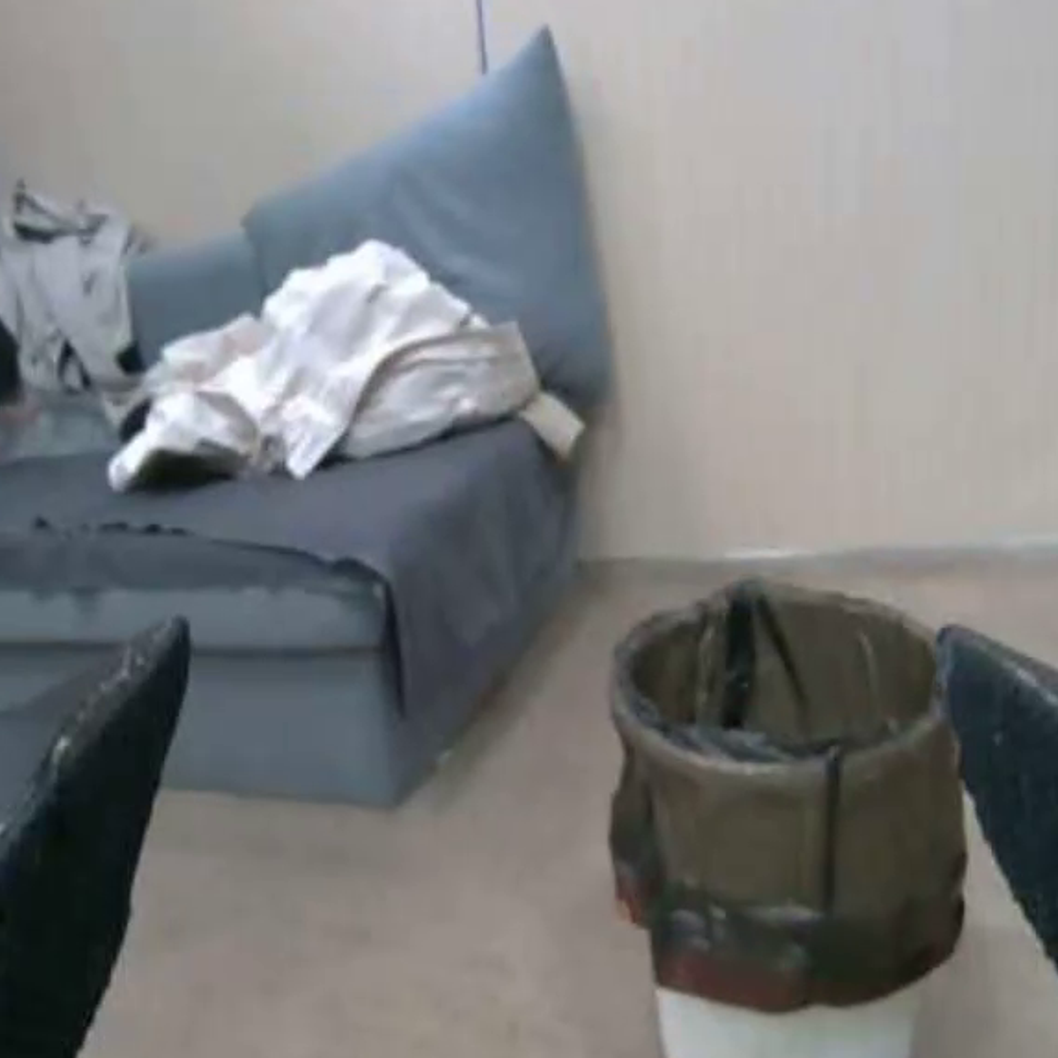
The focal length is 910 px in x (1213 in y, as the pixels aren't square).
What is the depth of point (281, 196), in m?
1.71
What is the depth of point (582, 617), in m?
1.58
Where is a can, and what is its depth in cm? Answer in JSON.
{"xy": [789, 861], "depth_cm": 58.4}
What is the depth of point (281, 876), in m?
1.09
